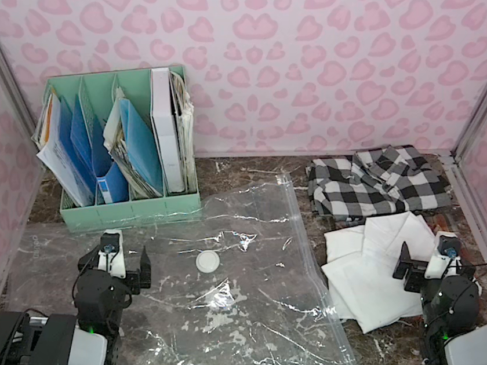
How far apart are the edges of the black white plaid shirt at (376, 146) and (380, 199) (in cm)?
16.8
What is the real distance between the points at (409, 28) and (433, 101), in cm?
24.1
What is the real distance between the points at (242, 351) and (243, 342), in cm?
1.9
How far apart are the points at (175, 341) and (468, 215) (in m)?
0.802
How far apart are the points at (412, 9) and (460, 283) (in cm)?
60.4
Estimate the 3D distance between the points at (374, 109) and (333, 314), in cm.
58.5
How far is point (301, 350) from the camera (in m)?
0.881
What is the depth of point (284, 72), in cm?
107.7
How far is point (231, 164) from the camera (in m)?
1.223
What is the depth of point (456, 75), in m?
1.077
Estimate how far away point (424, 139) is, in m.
1.246
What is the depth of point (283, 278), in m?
0.979
